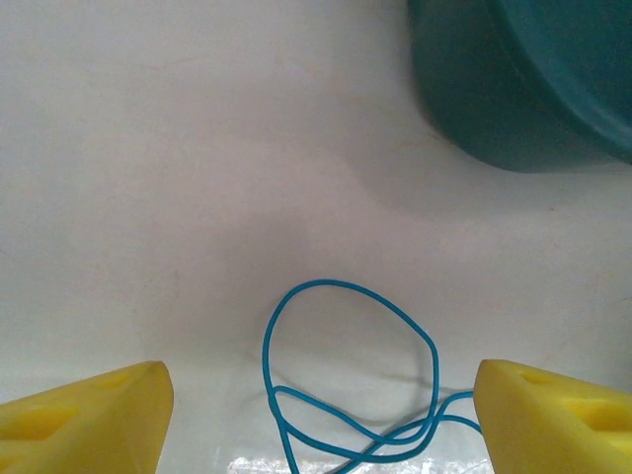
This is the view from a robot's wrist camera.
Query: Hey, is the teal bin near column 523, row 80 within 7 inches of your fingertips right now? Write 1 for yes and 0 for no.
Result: 1
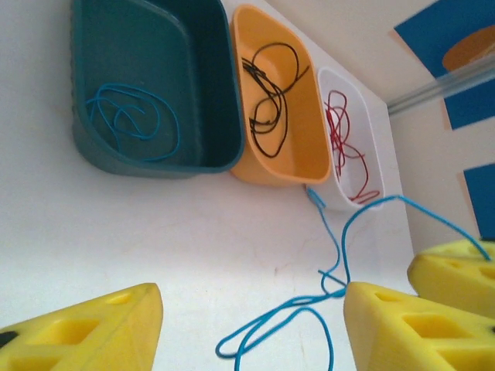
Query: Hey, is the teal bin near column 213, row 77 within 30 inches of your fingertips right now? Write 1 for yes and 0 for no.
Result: 1
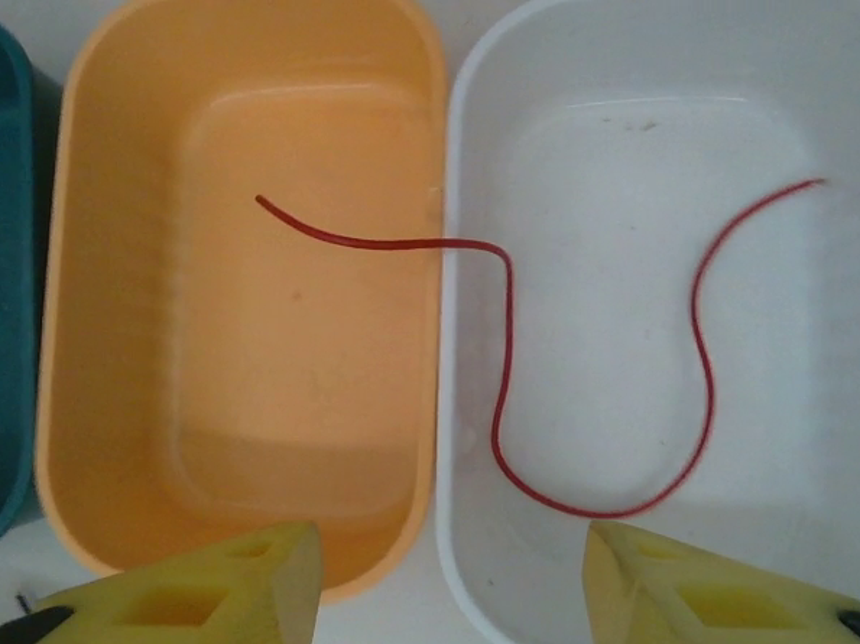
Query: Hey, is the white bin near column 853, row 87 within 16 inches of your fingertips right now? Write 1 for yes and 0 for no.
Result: 1
